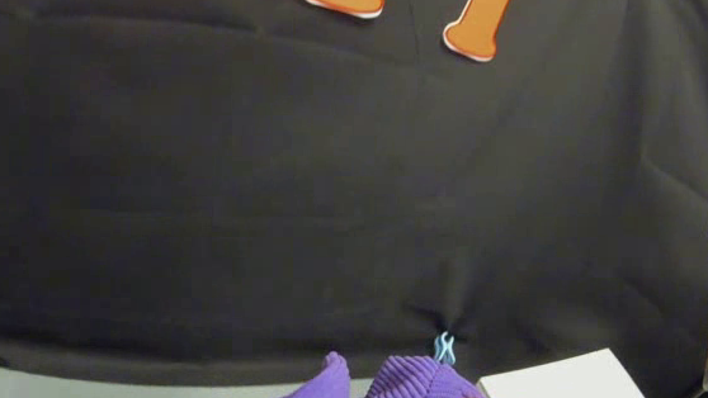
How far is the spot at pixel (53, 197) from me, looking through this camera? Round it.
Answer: ~48 centimetres
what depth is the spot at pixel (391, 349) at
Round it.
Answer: ~102 centimetres
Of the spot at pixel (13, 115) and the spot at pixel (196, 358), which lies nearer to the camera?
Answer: the spot at pixel (13, 115)
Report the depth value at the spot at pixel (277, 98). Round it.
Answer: ~55 centimetres
